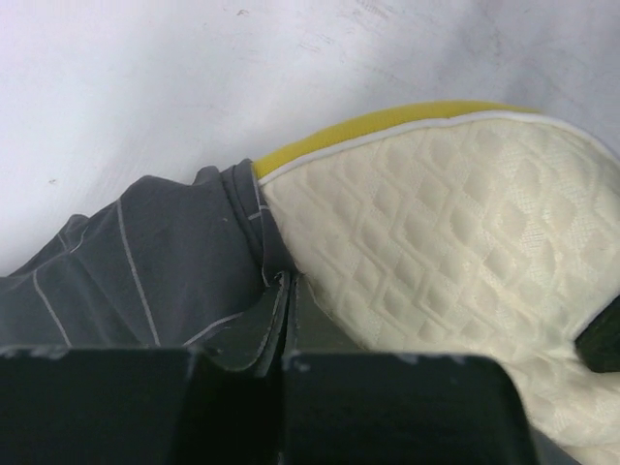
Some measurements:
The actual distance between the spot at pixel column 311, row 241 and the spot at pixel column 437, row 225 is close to 5 cm.
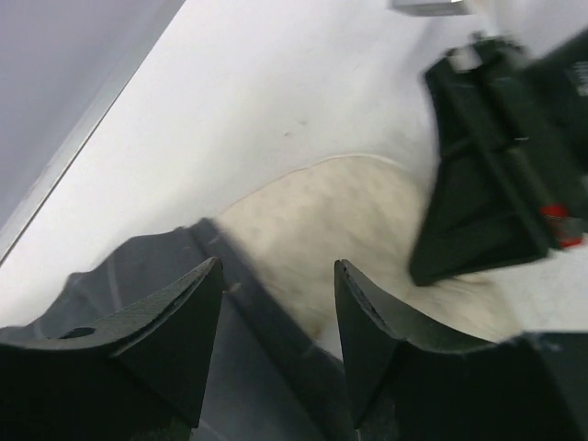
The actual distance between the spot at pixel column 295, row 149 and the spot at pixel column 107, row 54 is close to 21 cm.
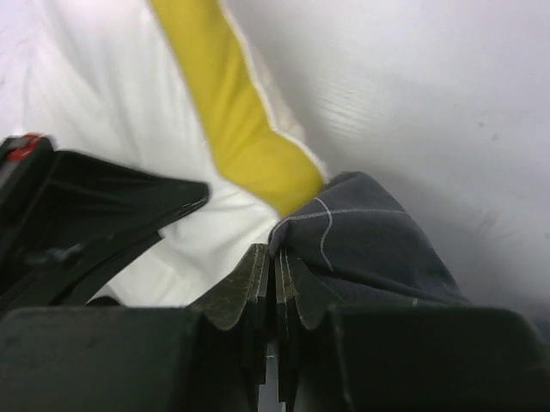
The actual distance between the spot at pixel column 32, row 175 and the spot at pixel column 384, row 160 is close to 28 cm.
